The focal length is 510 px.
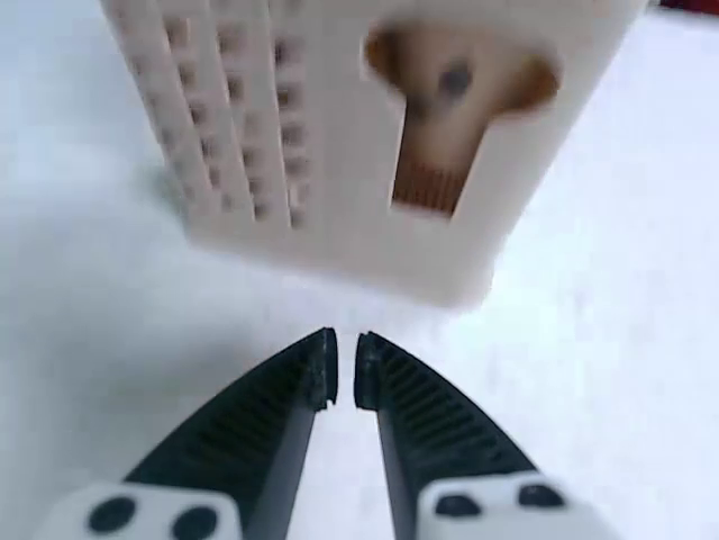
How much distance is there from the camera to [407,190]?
166 mm

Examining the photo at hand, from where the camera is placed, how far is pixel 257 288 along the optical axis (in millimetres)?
221

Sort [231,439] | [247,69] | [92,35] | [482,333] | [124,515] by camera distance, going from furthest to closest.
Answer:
[92,35] → [482,333] → [247,69] → [231,439] → [124,515]

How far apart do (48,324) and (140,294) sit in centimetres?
3.6

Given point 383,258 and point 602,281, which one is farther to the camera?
point 602,281

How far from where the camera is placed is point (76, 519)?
2.78 inches

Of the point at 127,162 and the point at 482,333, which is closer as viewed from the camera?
the point at 482,333

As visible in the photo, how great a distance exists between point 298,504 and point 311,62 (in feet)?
0.463

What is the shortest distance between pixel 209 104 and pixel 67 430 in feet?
0.416

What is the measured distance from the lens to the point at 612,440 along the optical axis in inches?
7.73

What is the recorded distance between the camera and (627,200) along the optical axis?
0.268m

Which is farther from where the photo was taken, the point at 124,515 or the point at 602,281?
the point at 602,281

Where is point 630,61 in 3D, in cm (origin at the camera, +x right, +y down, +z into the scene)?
(17.4, -13.9, 33.8)

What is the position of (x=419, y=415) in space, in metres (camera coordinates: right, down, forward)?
(0.010, 0.030, 0.103)

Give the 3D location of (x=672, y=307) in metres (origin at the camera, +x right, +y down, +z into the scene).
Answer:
(0.138, 0.017, 0.233)

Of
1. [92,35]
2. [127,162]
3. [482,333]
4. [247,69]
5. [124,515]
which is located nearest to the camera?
[124,515]

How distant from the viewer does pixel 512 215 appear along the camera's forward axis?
0.562ft

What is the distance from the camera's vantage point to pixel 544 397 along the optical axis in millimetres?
204

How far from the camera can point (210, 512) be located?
73 millimetres

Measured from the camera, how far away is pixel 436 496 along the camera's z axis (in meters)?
0.077

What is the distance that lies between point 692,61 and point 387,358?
346 millimetres

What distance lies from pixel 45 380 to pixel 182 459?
0.138 m

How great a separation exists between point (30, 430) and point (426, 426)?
15.8 centimetres
